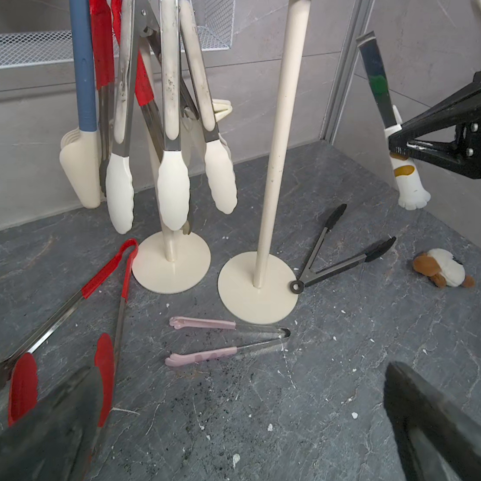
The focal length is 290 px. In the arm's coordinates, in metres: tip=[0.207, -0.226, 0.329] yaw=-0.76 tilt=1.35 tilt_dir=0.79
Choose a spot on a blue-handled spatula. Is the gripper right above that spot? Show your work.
Blue-handled spatula: pixel (83, 60)
Going straight down, the gripper lands: below the image
Gap right in the image ≈ -0.155 m
Gap up in the image ≈ 0.269 m
Image right, in the arm's axes = (cos(yaw), sin(yaw)) = (cos(-0.76), sin(-0.76)) = (0.725, -0.689)
Image up, in the arm's axes = (-sin(yaw), cos(yaw)) = (0.689, 0.725)
Move = gap right × image right + gap up × image up = -0.155 × (0.725, -0.689) + 0.269 × (0.689, 0.725) = (0.073, 0.302) m
Goal = tip + move = (0.207, -0.226) + (0.073, 0.302) = (0.280, 0.076) m
Distance to move = √(0.073² + 0.302²) = 0.311 m
Lined up (within 0.02 m)? 0.311 ≥ 0.02, so no
